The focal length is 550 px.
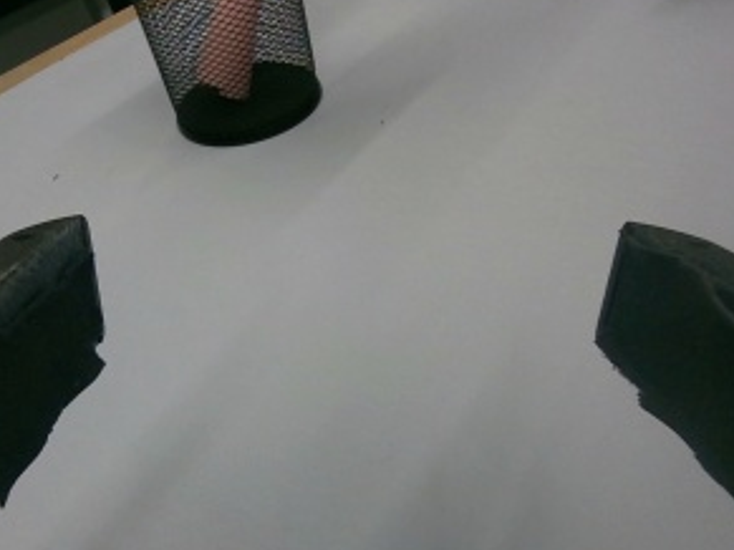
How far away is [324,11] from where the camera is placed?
391 mm

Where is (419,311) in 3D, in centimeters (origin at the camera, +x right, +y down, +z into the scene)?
(1.7, 1.2, 19.0)

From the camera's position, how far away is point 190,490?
153mm

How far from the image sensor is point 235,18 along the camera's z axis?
243 mm

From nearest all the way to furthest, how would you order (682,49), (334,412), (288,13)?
1. (334,412)
2. (288,13)
3. (682,49)

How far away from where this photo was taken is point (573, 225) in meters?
0.21

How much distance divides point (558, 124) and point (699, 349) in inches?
8.09

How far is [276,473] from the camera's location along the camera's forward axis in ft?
0.51

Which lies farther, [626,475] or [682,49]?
[682,49]

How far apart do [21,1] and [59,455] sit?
1.84 metres

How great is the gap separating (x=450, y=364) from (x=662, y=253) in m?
0.10

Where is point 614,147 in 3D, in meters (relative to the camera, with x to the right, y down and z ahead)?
(0.104, -0.054, 0.242)

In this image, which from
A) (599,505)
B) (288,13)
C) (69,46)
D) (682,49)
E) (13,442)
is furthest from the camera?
(69,46)

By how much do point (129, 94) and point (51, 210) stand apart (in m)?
0.12

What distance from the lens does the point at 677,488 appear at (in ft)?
0.47

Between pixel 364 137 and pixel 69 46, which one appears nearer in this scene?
pixel 364 137

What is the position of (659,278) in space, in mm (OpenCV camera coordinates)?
(39, 0, 79)

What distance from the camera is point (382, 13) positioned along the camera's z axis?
14.72 inches

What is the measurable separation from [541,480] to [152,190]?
209 millimetres

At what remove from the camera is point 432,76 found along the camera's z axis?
30.3 cm

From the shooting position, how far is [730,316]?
0.226 feet

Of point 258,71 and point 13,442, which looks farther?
point 258,71
